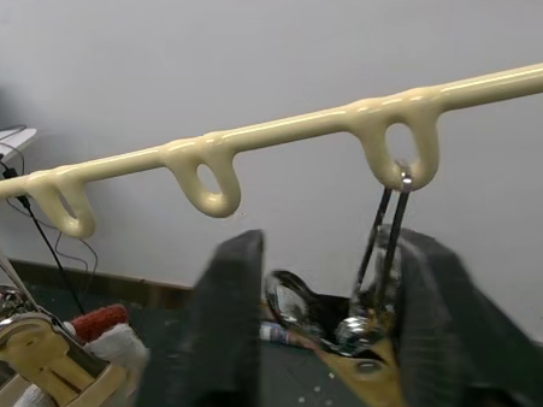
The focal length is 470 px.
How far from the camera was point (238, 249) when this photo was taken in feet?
0.296

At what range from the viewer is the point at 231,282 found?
80 mm

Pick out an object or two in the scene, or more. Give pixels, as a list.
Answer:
- empty clip (359, 344)

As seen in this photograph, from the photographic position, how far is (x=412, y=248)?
89 mm

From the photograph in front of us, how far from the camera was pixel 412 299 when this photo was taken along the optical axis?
84 mm
